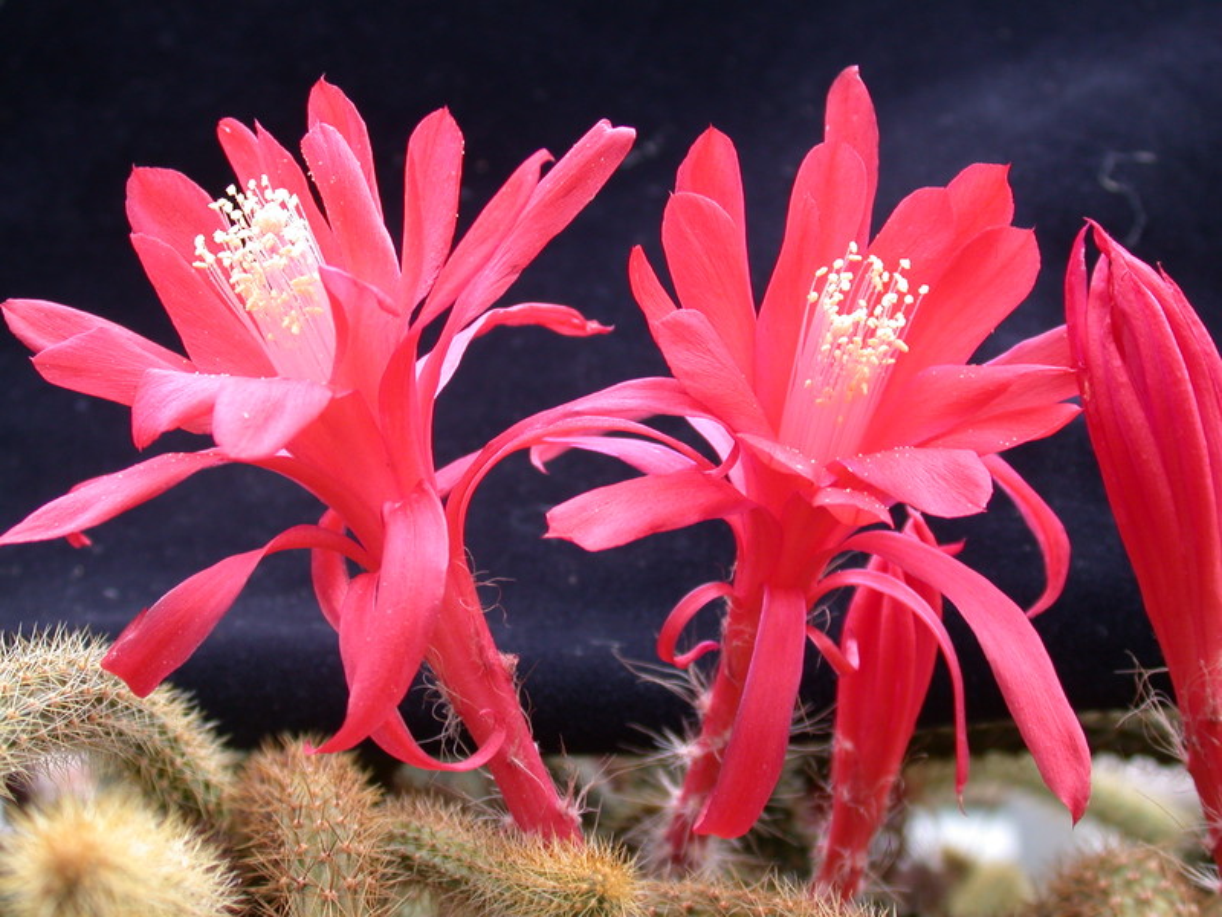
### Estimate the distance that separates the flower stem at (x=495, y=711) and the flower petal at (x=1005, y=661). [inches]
2.6 inches

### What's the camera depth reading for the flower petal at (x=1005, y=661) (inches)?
9.7 inches

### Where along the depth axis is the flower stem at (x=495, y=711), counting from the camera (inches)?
10.4 inches

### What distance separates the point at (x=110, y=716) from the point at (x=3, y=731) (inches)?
0.7 inches

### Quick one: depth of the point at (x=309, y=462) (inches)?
10.0 inches

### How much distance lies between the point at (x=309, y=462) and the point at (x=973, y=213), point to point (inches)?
3.5 inches

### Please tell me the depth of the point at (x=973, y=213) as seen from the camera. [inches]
10.2 inches

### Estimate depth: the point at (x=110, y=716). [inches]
10.8 inches

